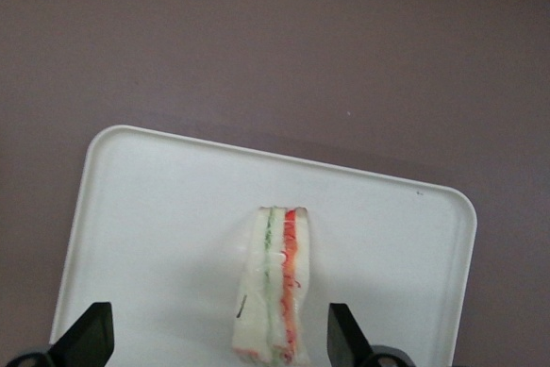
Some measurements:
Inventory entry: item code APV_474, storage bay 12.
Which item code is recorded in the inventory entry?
APV_474
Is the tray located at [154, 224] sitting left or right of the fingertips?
Left
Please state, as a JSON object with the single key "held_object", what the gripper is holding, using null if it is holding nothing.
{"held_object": null}
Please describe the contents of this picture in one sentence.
A wrapped sandwich with red and green filling lies on a whitish tray on a brownish surface, with two black gripper fingers visible at the bottom edge.
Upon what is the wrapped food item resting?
On a pale tray
